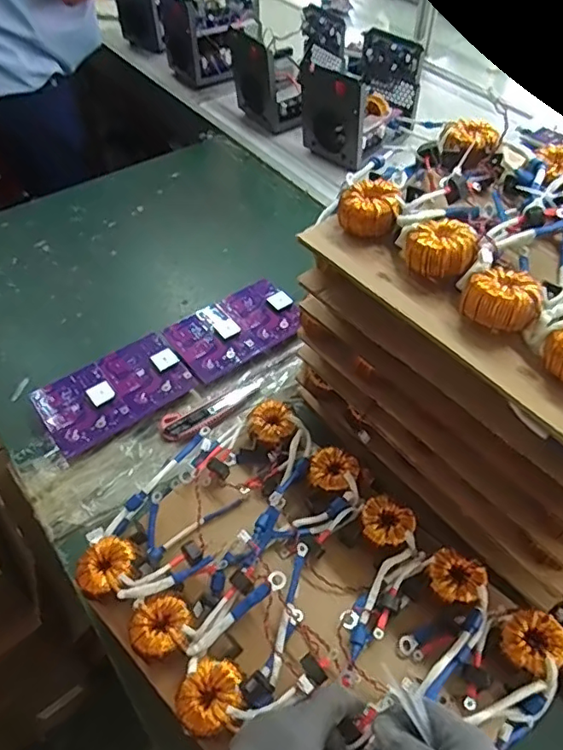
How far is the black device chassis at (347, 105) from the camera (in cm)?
116.4
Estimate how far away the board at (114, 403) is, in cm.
77.0
